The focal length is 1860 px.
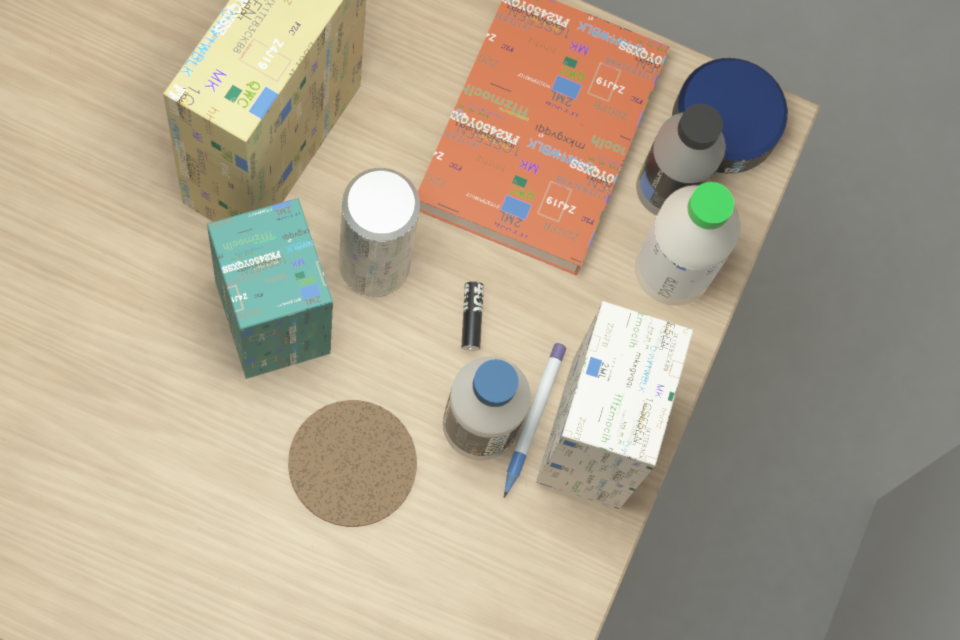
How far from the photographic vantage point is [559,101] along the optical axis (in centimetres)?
141.8

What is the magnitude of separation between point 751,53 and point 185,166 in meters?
1.331

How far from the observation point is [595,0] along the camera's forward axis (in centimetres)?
248.6

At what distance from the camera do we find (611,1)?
2.488 metres

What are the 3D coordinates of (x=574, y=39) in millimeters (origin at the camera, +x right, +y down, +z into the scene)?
(73, -216, 1434)

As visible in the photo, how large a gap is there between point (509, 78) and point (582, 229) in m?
0.132

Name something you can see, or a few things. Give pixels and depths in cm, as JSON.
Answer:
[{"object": "battery", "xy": [472, 316], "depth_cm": 137.1}, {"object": "can", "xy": [739, 108], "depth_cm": 141.6}]

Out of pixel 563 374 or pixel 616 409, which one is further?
pixel 563 374

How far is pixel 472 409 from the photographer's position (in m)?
1.265

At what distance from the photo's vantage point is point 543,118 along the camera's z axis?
1412 mm

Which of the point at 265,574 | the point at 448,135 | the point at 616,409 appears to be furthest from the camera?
the point at 448,135

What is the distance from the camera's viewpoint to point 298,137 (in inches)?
52.27

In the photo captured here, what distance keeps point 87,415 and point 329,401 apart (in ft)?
0.569

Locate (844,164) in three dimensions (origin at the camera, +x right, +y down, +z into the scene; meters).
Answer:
(0.479, -0.204, 2.449)

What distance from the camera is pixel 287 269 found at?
1.249m

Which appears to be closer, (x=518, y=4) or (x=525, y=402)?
(x=525, y=402)

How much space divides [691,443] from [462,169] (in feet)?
3.286

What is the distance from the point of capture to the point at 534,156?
140.3cm
